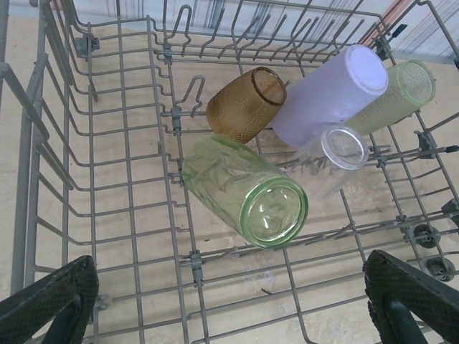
Now find how far the amber cup at (249, 102) is from the dish rack at (107, 134).
20 cm
Please, the length of the amber cup at (249, 102)?
10 cm
How broad is the amber cup at (249, 102)?
6 cm
